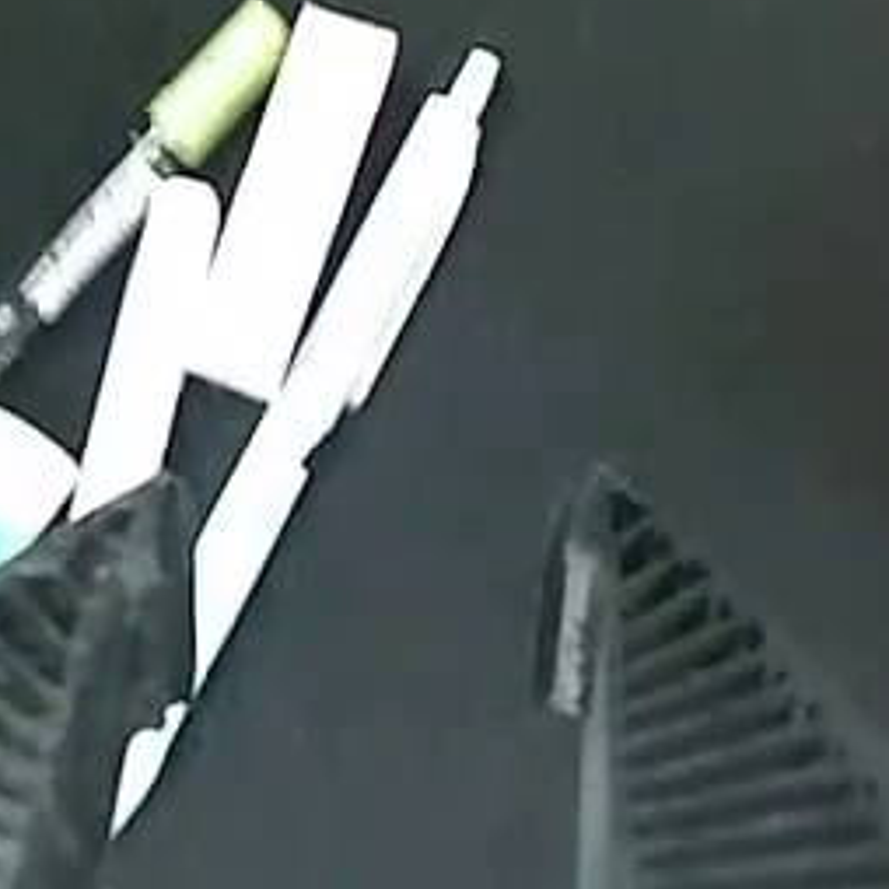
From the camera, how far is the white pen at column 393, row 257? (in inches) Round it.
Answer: 10
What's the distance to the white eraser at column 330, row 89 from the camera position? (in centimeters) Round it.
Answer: 26
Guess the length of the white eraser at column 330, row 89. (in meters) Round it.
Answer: 0.06
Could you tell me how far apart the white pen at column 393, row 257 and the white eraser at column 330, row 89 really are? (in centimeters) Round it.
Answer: 3
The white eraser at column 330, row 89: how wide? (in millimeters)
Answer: 18
